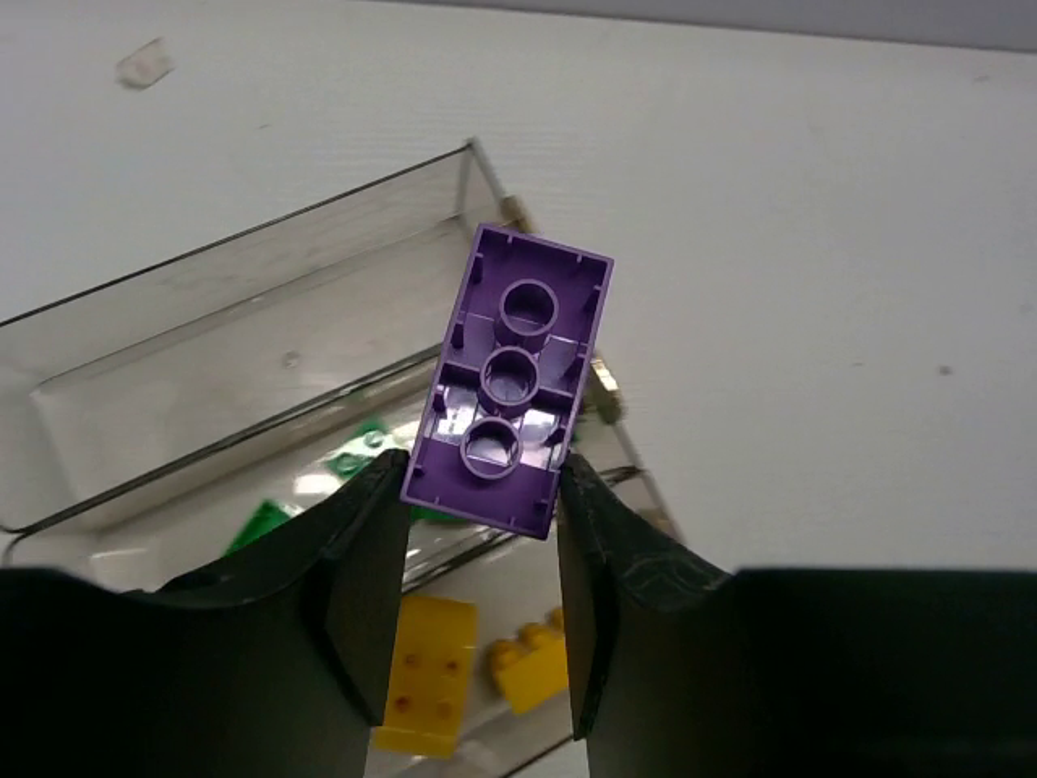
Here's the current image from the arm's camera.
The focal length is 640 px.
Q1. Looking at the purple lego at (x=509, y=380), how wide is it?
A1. about 30 millimeters

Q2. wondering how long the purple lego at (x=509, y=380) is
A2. about 61 millimeters

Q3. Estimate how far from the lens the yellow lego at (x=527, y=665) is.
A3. about 265 millimeters

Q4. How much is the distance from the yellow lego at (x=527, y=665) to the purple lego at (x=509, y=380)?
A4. about 174 millimeters

